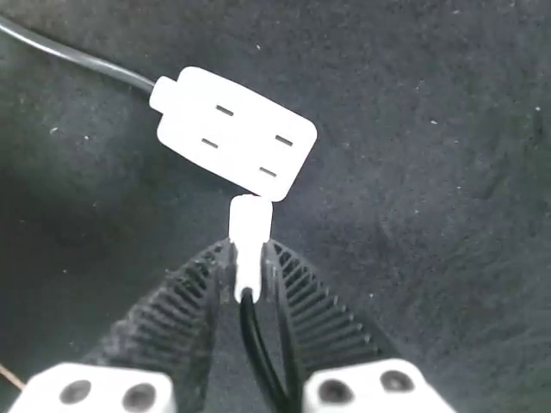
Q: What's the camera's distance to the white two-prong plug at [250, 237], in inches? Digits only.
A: 5.2
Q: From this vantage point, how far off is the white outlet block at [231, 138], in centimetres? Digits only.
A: 13.1
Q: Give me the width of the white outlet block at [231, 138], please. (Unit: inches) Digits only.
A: 1.2
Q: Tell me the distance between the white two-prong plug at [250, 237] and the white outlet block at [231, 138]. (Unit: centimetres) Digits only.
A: 3.4
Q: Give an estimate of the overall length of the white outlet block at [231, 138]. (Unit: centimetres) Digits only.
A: 5.8
